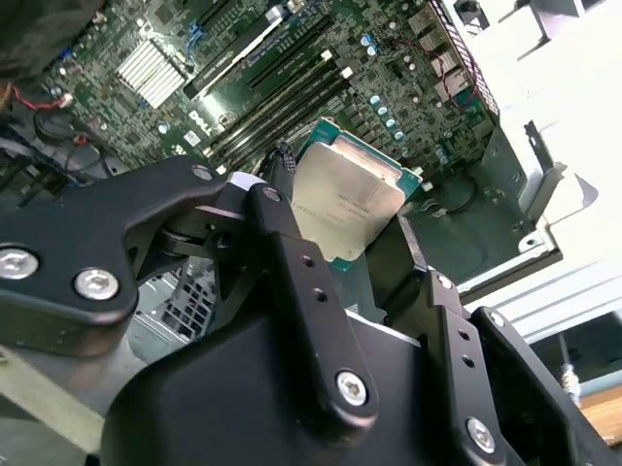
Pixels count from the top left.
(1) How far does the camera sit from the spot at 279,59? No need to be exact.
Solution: 13 inches
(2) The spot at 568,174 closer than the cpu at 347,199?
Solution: no
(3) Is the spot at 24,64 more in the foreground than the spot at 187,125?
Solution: yes
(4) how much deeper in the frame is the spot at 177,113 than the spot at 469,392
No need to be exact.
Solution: 11 inches
